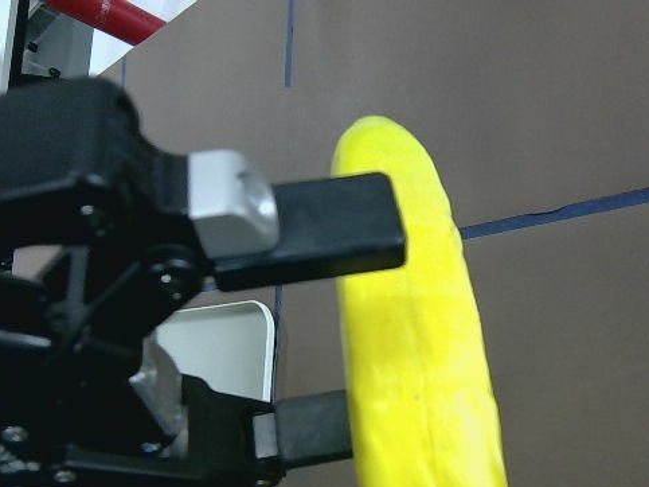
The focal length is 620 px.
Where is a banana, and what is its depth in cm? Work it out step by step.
Location: (423, 445)
Edges: (348, 393), (488, 374)
Span in pixels = sqrt((488 - 348)^2 + (393 - 374)^2) = 141 px
Physical span ≈ 3.7 cm
Depth = focal length * physical span / span in pixels = 620 * 3.7 / 141 = 16.3 cm
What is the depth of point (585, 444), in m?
0.408
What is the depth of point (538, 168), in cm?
45.8
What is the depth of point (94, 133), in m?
0.116
